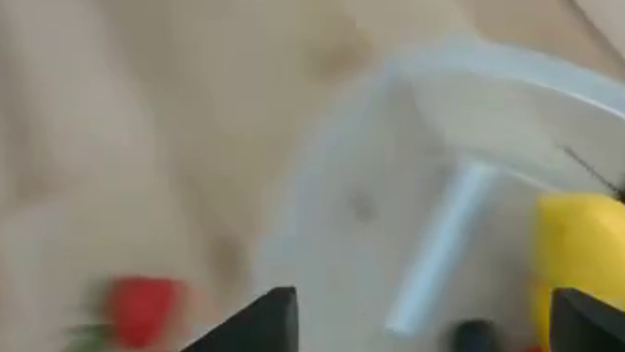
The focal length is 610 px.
Viewing this photo upside down, on which side of the tupperware near (x=347, y=197) does the lemon near (x=598, y=258) appear: right or left?
left
A crop window starts centred on the image; to bring it closer to the lemon near (x=598, y=258), should it slide left or right?
right
